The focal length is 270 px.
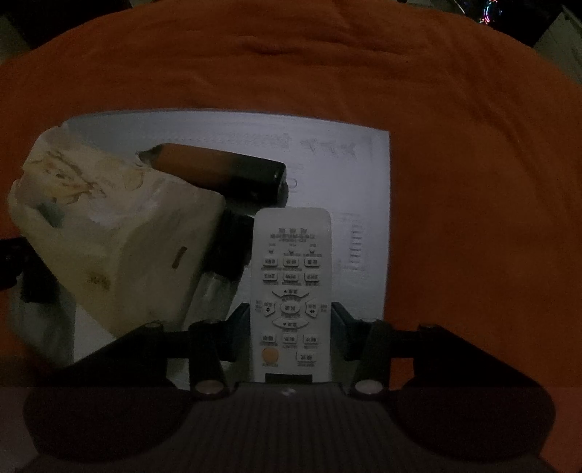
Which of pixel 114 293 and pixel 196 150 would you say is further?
pixel 196 150

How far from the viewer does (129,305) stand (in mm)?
111

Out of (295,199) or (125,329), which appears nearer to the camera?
(125,329)

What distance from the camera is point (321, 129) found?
196 millimetres

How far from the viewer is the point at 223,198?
0.170 metres

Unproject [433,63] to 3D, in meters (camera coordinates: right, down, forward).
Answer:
(0.176, -0.236, 0.247)

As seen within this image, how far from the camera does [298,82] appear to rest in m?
0.247

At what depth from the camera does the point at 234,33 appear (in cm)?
26.7

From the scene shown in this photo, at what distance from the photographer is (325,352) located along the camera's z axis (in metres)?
0.126

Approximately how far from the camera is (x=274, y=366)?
12.5 centimetres

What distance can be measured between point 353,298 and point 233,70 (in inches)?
10.78

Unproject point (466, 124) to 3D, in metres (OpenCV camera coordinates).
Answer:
(0.192, -0.140, 0.232)

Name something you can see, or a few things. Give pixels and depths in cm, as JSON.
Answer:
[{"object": "table", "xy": [473, 182], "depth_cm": 22.0}, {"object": "white remote control", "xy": [291, 276], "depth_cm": 12.9}]

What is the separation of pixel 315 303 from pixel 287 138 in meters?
0.131

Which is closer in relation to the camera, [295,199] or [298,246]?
[298,246]

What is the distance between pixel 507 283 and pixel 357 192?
0.178 m

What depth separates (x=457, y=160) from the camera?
22.4cm

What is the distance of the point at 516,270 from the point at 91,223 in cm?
33.4
